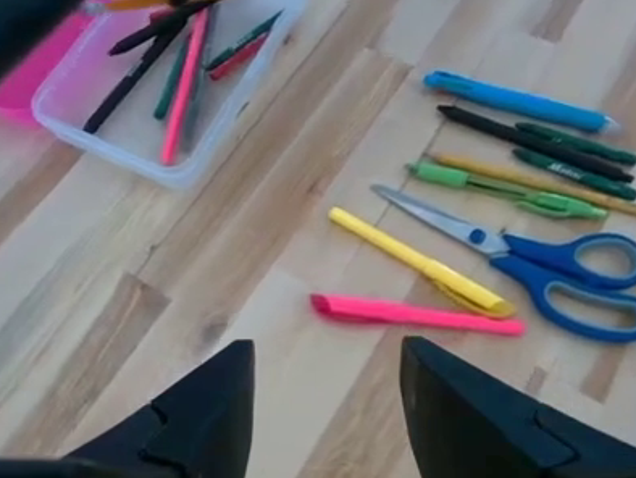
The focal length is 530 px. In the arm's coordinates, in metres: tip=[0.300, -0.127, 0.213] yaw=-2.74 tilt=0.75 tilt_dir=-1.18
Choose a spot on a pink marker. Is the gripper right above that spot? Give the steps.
Pink marker: pixel (409, 310)
Spot straight below the gripper: (298, 449)
Offset right in the picture: about 0.072 m
Offset up in the picture: about 0.085 m
Picture right, in the arm's axes = (cos(yaw), sin(yaw)) = (cos(-2.74), sin(-2.74)) = (-0.920, -0.391)
Picture up, in the arm's axes = (-sin(yaw), cos(yaw)) = (0.391, -0.920)
Move = offset right * picture right + offset up * picture up = 0.072 * (-0.920, -0.391) + 0.085 * (0.391, -0.920) = (-0.033, -0.106) m
Goal = tip + move = (0.300, -0.127) + (-0.033, -0.106) = (0.267, -0.233) m
Distance to move = sqrt((-0.033)^2 + (-0.106)^2) = 0.111 m
Lined up (within 0.02 m)? 0.111 >= 0.02, so no
